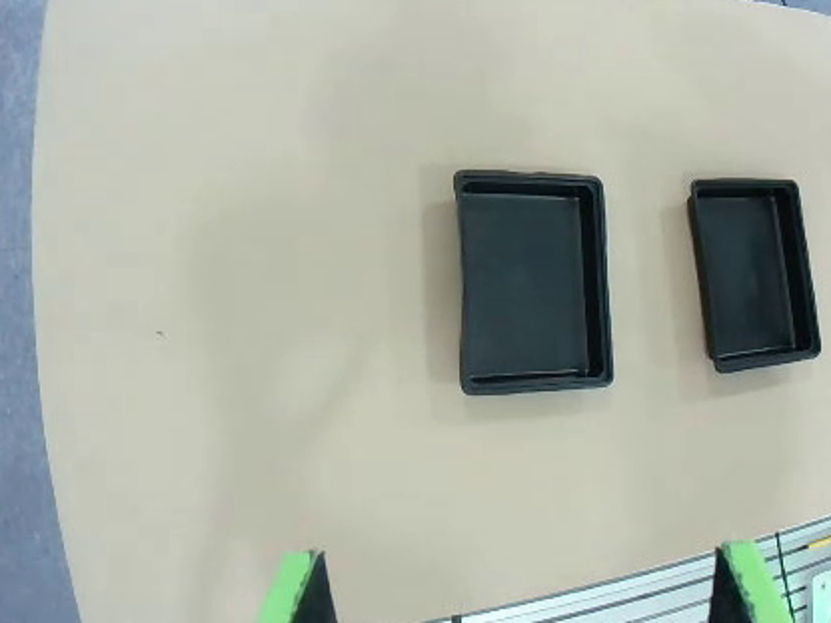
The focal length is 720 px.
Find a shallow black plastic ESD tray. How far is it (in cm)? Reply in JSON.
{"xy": [532, 230], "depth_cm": 64.5}
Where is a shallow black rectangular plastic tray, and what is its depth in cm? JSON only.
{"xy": [746, 220], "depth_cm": 72.4}
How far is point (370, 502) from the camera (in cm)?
59.1
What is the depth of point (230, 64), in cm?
56.0
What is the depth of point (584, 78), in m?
0.669
